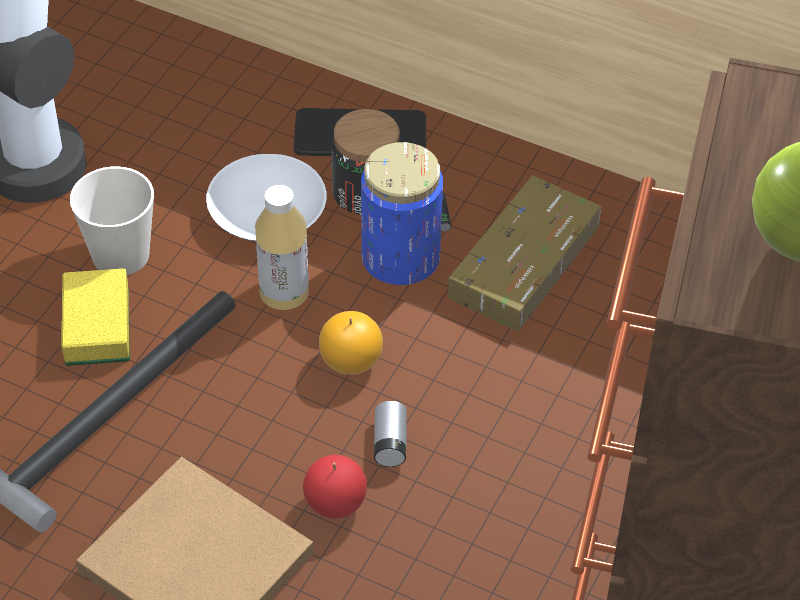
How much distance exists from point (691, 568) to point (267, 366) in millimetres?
712

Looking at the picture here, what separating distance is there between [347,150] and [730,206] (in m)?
0.858

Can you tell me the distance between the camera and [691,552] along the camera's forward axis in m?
1.424

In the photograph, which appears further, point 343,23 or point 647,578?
point 343,23

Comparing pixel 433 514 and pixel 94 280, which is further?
pixel 94 280

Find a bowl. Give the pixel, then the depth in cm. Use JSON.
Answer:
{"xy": [249, 185], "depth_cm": 220.2}

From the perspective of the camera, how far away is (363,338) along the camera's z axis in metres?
1.990

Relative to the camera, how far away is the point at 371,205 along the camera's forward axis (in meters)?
2.030

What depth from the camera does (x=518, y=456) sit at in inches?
77.33

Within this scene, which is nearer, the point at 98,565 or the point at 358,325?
the point at 98,565

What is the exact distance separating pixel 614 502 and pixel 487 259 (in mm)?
322

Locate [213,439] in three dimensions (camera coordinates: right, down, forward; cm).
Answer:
(-19.4, 14.5, 197.4)

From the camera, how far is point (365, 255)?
82.91 inches

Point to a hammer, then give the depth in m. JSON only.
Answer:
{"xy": [102, 413], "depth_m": 1.967}

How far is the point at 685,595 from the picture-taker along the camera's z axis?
146.8 centimetres

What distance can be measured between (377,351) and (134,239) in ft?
0.981

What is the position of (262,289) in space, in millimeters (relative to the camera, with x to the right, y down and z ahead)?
(-150, -11, 2081)

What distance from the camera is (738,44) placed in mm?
2142

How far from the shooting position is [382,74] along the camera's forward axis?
2.453 meters
